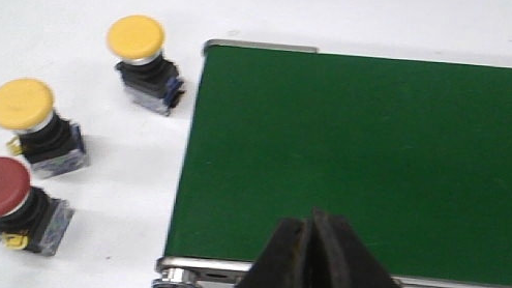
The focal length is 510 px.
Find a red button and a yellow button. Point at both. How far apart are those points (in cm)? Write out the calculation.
Red button: pixel (3, 177), depth ~ 28.8 cm
Yellow button: pixel (22, 102), depth ~ 31.3 cm
Gap across the image ~ 4.4 cm
Depth gap = 31.3 - 28.8 = 2.5 cm
Distance = sqrt(gap across the image**2 + depth gap**2) = sqrt(4.4**2 + 2.5**2) = 5.1 cm
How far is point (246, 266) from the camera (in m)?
0.273
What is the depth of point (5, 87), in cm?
31.8
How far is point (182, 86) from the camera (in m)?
0.414
